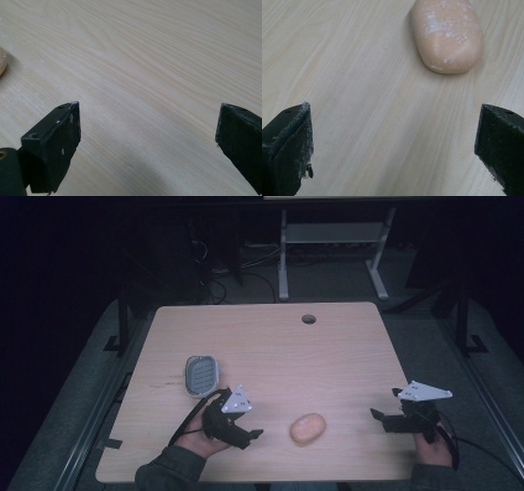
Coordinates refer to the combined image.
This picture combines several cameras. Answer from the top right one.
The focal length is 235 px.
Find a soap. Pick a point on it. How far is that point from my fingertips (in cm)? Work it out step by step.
Where the fingertips would meet: at (394, 118), depth ≈ 11.4 cm
Soap: at (445, 31), depth ≈ 19.5 cm
Forward = object depth - fingertip depth = 19.5 - 11.4 = 8.1 cm
Right of the fingertips ≈ 5.0 cm
Down from the fingertips ≈ -6.7 cm
Distance = sqrt(forward^2 + right^2 + down^2) = sqrt(8.1^2 + 5.0^2 + (-6.7)^2) = 11.6 cm
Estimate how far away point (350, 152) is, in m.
0.19
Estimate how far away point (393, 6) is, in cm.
25.0
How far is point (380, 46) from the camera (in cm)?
22.8
